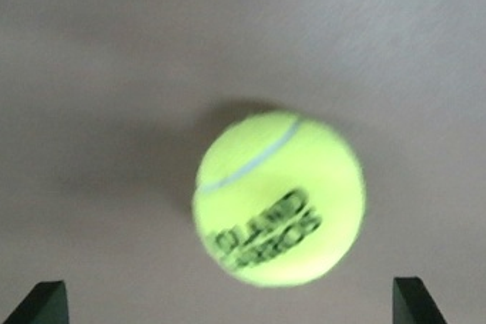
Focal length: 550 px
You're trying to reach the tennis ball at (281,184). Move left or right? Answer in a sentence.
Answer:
To line up with the tennis ball at (281,184), the gripper must shift right.
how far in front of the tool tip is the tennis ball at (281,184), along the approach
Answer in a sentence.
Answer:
Along where the gripper points, the separation between its tips and the tennis ball at (281,184) is 1.3 inches.
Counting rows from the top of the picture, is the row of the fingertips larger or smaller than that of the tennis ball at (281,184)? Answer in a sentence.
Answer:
The row number is larger for the fingertips.
